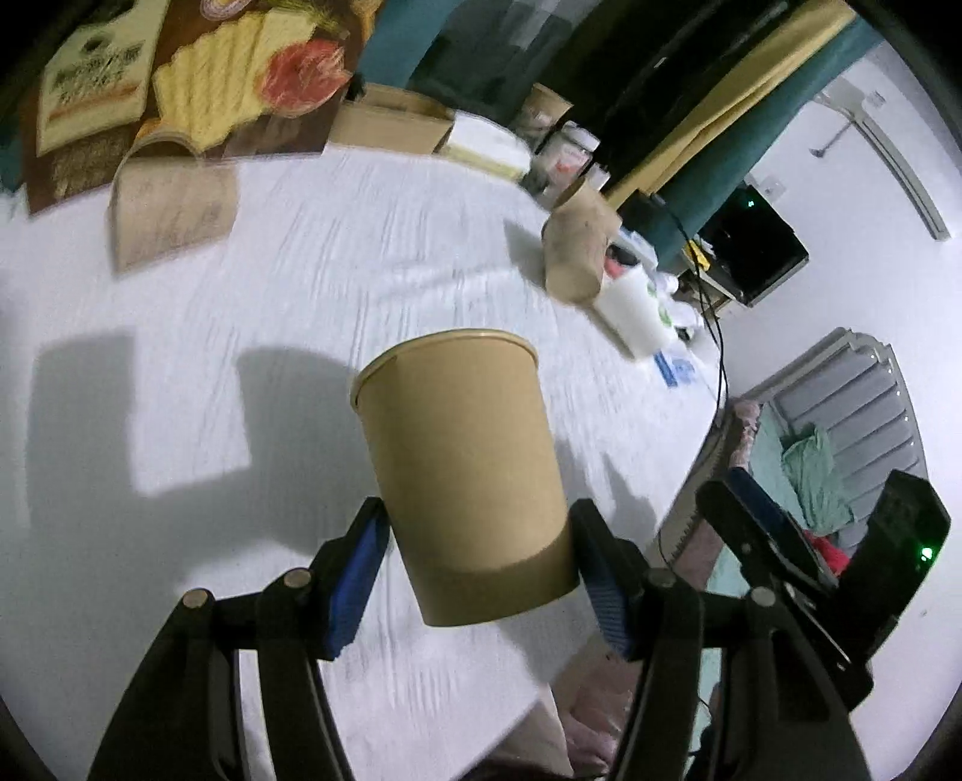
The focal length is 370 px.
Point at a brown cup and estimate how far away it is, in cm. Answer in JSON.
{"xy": [463, 475], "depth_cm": 9.4}
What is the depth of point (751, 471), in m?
1.086
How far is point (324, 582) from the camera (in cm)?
7.2
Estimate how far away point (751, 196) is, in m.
1.185
